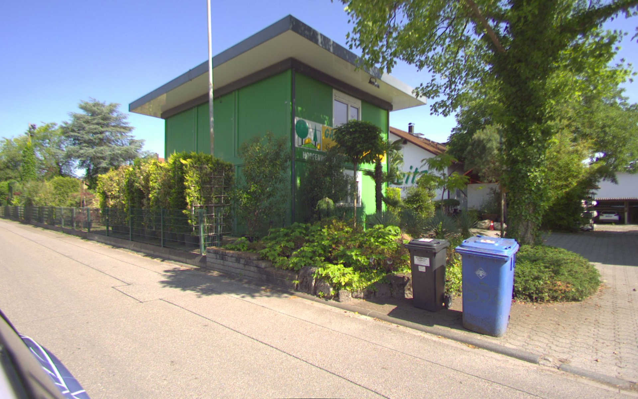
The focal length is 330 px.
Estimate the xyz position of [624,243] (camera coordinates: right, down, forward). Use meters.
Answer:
(11.43, 1.63, 12.21)

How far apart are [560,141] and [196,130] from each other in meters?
12.7

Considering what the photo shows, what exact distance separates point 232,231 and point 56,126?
61.7 meters

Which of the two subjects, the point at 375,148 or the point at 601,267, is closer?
the point at 601,267

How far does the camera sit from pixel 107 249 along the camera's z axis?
11410mm

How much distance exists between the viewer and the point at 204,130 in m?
13.9

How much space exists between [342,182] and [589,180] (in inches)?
547

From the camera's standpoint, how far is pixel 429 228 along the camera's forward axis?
24.9ft

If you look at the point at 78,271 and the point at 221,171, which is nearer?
the point at 78,271

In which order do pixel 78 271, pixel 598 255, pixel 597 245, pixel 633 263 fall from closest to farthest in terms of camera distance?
pixel 78 271
pixel 633 263
pixel 598 255
pixel 597 245

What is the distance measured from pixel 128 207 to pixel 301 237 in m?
7.54

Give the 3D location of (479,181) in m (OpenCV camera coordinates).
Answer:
(10.59, -1.05, 21.24)

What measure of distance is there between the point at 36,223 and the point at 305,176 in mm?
22886

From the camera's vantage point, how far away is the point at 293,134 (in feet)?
33.6

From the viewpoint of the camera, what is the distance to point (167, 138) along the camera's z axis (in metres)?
16.3

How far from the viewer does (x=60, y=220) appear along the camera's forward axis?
18.0 meters

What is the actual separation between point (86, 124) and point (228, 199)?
54379 mm

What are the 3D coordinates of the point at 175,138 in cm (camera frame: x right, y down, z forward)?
(-651, -276, 1563)

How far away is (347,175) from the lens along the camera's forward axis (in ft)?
33.4

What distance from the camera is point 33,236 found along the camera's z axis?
16109 millimetres

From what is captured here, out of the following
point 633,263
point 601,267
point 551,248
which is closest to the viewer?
point 601,267

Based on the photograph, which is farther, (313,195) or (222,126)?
(222,126)

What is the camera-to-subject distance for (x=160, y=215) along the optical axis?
401 inches
